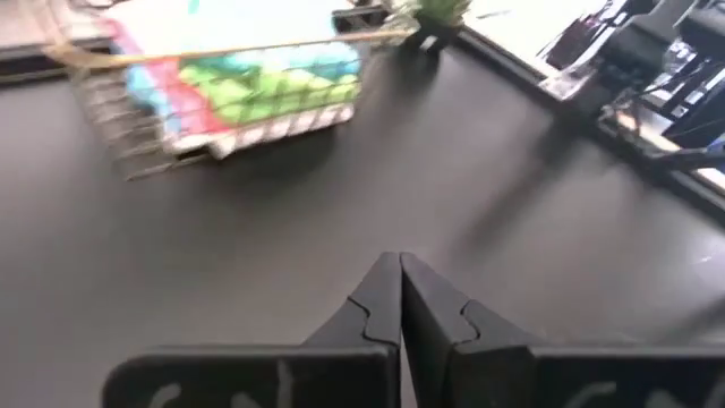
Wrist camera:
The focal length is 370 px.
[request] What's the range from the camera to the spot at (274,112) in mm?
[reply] 341
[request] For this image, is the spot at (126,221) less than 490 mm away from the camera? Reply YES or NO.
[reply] YES
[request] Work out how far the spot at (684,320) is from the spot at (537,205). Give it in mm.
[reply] 185
